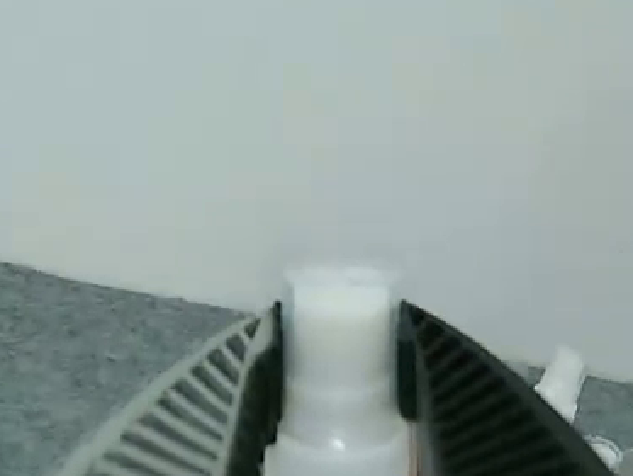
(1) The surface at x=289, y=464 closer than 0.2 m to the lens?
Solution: Yes.
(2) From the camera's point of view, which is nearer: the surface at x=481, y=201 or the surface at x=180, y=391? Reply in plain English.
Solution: The surface at x=180, y=391 is closer.
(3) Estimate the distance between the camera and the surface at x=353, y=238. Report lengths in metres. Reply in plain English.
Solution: It's 0.548 m away.
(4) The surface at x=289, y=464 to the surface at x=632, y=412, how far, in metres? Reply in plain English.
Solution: It's about 0.533 m.
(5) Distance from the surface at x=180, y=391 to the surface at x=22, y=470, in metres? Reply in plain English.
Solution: I'd say 0.350 m.
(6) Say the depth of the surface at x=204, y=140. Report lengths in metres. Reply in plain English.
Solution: I'd estimate 0.503 m.
